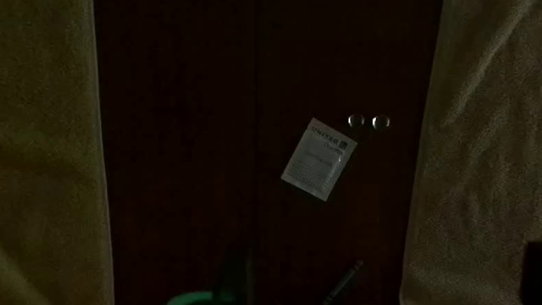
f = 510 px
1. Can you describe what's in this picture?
In a dimly lit view, a small pale packet with printing lies near two small shiny round objects, with a thin pen-like object and part of something green at the bottom edge and tan fabric along both sides.
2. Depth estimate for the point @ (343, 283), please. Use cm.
Looks like 62.0 centimeters.
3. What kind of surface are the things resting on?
They are on a very dark, reddish-brown surface.
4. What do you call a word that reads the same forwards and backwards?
It is called a palindrome.
